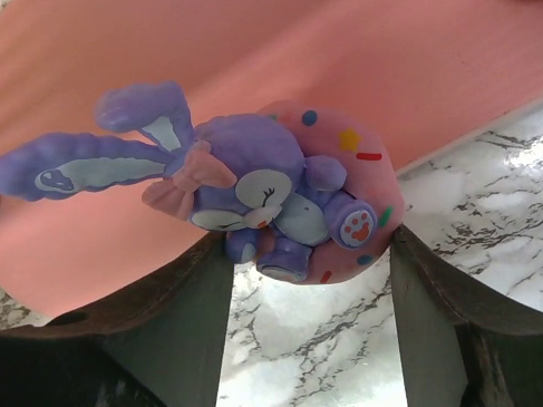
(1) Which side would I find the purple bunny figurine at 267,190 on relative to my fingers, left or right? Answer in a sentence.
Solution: To center on the purple bunny figurine at 267,190, the arm must translate left.
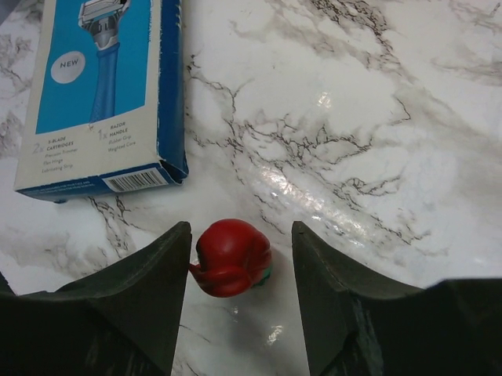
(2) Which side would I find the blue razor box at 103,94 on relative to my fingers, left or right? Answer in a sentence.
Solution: To center on the blue razor box at 103,94, the arm must translate left.
